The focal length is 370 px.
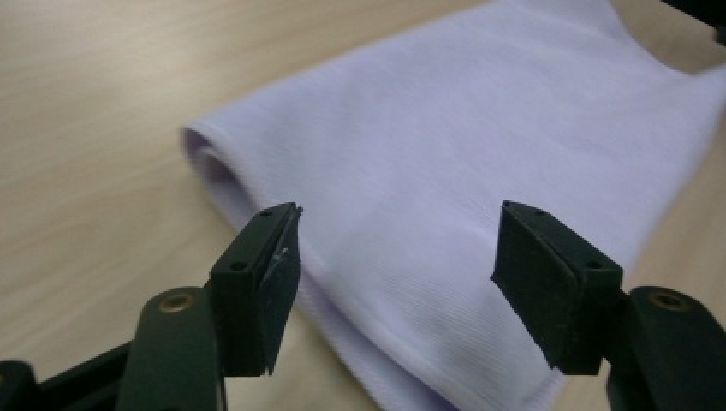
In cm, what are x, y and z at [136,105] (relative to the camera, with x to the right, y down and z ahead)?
(-12.6, -5.6, 20.5)

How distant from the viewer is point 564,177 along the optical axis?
0.23 m

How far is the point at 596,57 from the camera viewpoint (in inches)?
12.94

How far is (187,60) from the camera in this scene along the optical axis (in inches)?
9.18

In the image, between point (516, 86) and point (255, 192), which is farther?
point (516, 86)

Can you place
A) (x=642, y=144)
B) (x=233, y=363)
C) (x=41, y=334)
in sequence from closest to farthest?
(x=233, y=363) → (x=41, y=334) → (x=642, y=144)

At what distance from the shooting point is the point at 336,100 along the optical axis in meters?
0.21

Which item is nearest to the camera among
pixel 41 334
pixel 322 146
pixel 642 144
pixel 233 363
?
pixel 233 363

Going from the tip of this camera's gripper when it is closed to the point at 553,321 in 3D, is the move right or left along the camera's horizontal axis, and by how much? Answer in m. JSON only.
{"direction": "right", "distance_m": 0.029}

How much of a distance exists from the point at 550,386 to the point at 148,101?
0.807 ft

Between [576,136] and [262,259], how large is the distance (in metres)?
0.26

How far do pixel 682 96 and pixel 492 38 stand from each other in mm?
170

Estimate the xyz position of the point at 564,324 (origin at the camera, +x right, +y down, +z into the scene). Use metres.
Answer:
(0.039, 0.023, 0.071)

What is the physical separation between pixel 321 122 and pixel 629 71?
299 millimetres

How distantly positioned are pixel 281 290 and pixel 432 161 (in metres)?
0.15

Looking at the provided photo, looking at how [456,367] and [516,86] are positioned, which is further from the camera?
[516,86]

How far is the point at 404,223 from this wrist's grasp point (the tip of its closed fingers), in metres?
0.07

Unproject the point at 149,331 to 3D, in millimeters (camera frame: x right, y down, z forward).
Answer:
(-33, 20, 58)

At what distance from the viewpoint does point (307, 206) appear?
17.6cm

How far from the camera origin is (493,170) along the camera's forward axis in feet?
0.72

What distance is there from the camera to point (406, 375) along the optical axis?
150 mm

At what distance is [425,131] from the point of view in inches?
8.81

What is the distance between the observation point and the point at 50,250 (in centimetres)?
15.5

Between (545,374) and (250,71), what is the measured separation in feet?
0.77

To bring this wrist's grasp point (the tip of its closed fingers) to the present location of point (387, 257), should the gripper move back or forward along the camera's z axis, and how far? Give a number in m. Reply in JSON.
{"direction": "forward", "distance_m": 0.056}

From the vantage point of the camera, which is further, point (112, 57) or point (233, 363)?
point (112, 57)

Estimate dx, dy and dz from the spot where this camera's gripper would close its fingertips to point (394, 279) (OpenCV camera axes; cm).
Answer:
(0.4, 2.5, 5.0)
